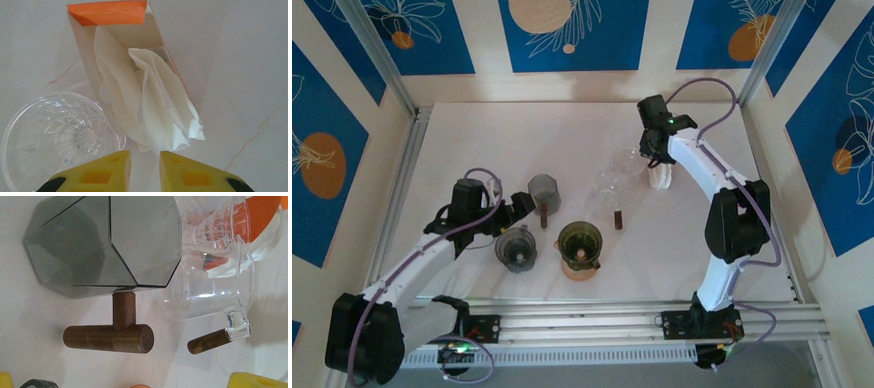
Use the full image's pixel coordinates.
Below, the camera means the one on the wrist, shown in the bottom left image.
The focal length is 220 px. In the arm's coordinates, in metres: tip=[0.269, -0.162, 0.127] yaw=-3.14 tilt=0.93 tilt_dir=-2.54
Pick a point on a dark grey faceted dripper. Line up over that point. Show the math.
Dark grey faceted dripper: at (105, 232)
Going straight down, the gripper lands at: (15, 350)
Gap right in the image ≈ 0.010 m
Gap up in the image ≈ 0.073 m
Image right, in the arm's axes = (cos(yaw), sin(yaw)) = (cos(-3.14), sin(-3.14)) = (-1.000, -0.002)
Image up, in the arm's axes = (-sin(yaw), cos(yaw)) = (0.002, -1.000)
Move = gap right × image right + gap up × image up = 0.010 × (-1.000, -0.002) + 0.073 × (0.002, -1.000) = (-0.010, -0.073) m
Target = tip + move = (0.269, -0.162) + (-0.010, -0.073) = (0.259, -0.235) m
Distance to move = √((-0.010)² + (-0.073)²) = 0.074 m
Lined up before the move (within 0.02 m)? 0.074 ≥ 0.02, so no
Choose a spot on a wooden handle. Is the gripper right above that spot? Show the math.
Wooden handle: at (108, 338)
Going straight down, the gripper lands at: (15, 350)
Gap right in the image ≈ 0.037 m
Gap up in the image ≈ 0.012 m
Image right, in the arm's axes = (cos(yaw), sin(yaw)) = (cos(-3.14), sin(-3.14)) = (-1.000, -0.002)
Image up, in the arm's axes = (-sin(yaw), cos(yaw)) = (0.002, -1.000)
Move = gap right × image right + gap up × image up = 0.037 × (-1.000, -0.002) + 0.012 × (0.002, -1.000) = (-0.037, -0.012) m
Target = tip + move = (0.269, -0.162) + (-0.037, -0.012) = (0.232, -0.174) m
Distance to move = √((-0.037)² + (-0.012)²) = 0.039 m
Lined up (within 0.02 m)? 0.039 ≥ 0.02, so no
